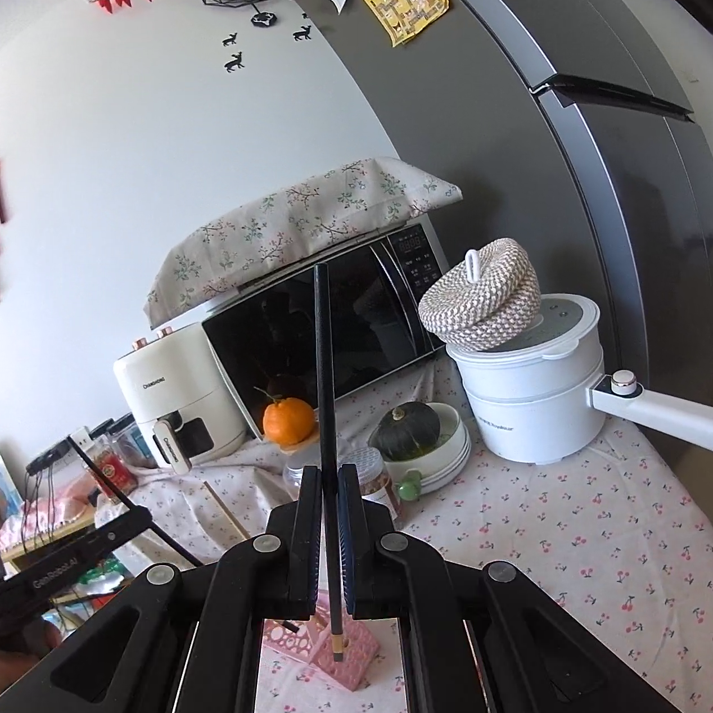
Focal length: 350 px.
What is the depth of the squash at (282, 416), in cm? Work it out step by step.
Real size ≈ 7.2 cm
Endpoints: (276, 443), (287, 398)
Size in the image = √((287 - 276)² + (443 - 398)²) = 46 px
Depth = focal length × real size / size in the image = 350 × 7.2 / 46 = 54.8 cm
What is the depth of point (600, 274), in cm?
41.0
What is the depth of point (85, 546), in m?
0.14
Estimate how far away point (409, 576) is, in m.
0.07
